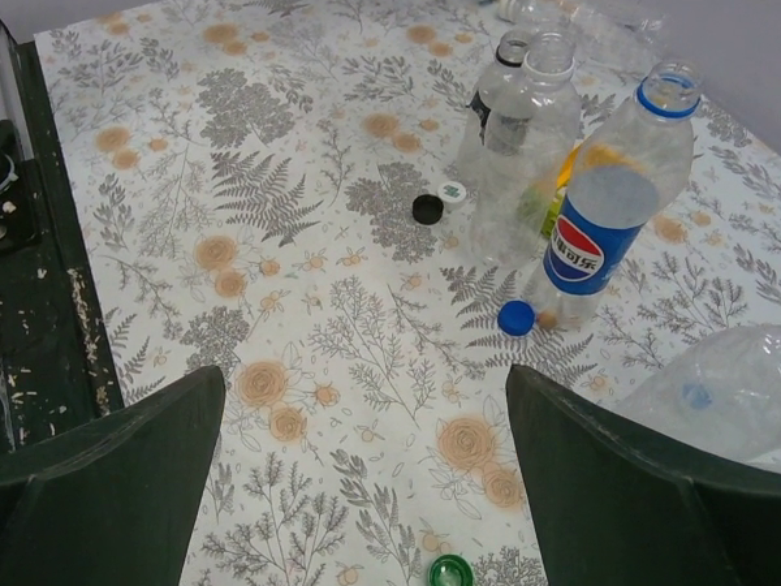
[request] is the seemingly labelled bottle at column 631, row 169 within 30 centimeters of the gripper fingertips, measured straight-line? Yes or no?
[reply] yes
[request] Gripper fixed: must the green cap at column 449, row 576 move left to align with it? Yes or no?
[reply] yes
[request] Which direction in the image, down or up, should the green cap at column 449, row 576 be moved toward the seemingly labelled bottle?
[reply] up
